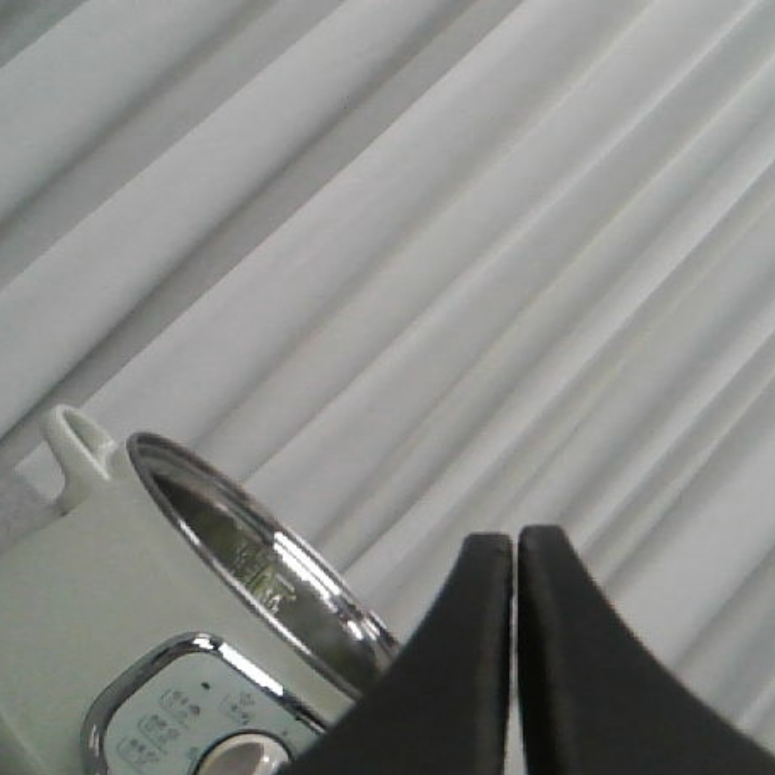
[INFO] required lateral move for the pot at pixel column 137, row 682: left
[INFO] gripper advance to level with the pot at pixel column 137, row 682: 17.6 cm
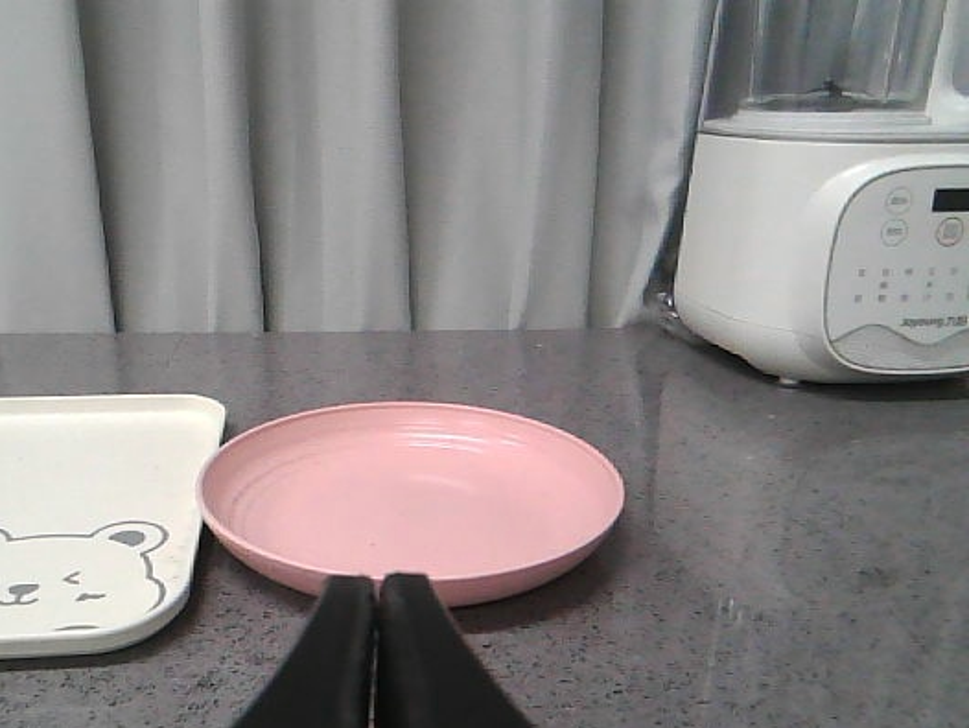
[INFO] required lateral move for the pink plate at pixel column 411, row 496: right
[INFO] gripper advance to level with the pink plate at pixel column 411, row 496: 31.3 cm
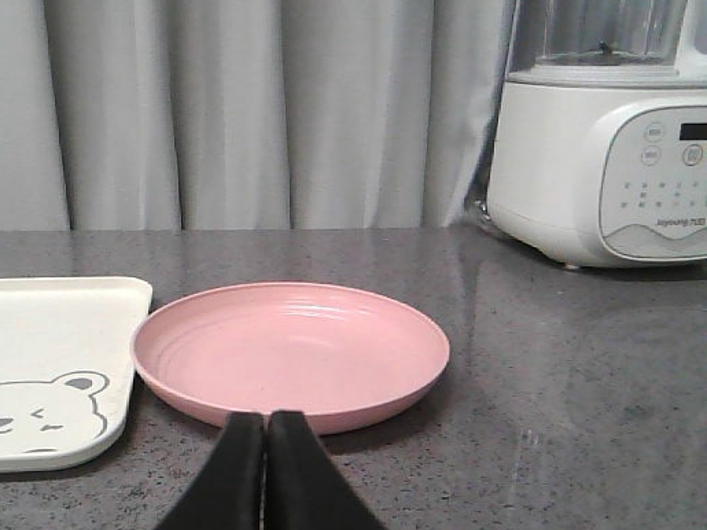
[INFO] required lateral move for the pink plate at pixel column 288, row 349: right
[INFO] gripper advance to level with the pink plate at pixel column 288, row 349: 31.7 cm
